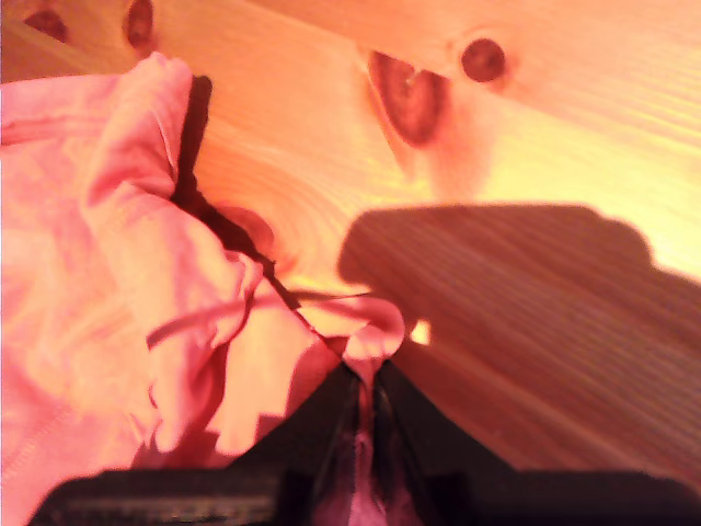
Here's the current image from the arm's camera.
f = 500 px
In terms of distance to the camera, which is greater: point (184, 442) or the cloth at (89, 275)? the cloth at (89, 275)
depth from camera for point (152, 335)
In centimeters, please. 15.1 centimeters
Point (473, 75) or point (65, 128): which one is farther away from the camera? point (65, 128)
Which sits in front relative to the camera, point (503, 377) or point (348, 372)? point (348, 372)
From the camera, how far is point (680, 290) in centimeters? 13.9 centimeters
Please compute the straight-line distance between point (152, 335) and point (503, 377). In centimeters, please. 10.7 centimeters
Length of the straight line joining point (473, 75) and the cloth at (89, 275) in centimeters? 15.2 centimeters
